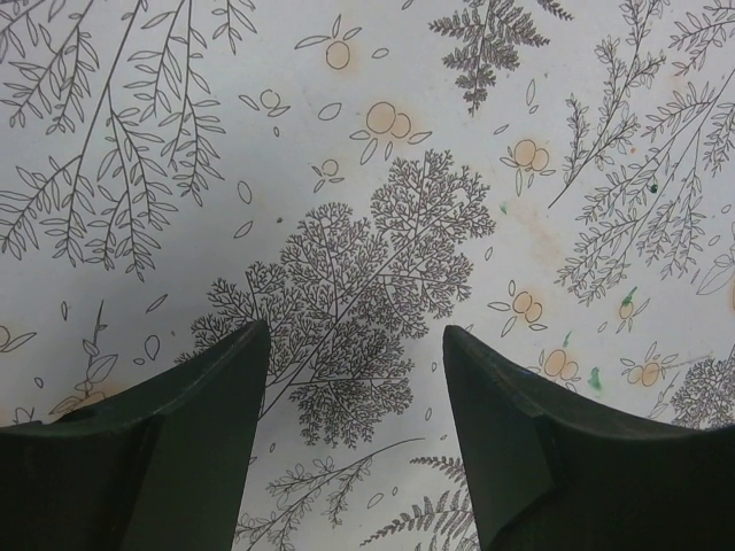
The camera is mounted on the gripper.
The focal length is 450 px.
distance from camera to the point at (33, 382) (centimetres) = 14
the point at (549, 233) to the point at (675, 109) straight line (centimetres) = 8
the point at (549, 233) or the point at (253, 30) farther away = point at (549, 233)
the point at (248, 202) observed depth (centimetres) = 15
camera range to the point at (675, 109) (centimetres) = 19
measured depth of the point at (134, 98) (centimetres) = 13
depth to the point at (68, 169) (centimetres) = 13
